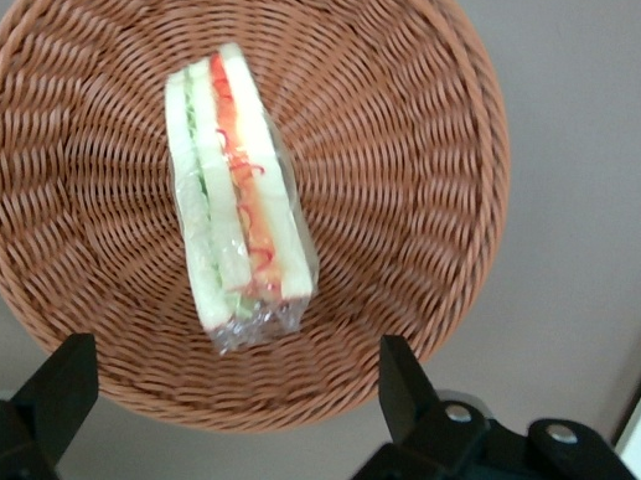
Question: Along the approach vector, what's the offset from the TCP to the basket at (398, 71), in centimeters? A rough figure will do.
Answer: 14 cm

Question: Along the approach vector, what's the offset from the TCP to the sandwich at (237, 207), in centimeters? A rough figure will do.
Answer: 5 cm

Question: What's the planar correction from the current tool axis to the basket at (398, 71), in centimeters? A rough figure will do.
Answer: 8 cm right, 10 cm up

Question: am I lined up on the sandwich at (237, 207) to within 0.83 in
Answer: no

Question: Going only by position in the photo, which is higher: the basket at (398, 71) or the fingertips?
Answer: the basket at (398, 71)

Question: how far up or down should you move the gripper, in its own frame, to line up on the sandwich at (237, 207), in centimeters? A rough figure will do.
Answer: 4 cm up

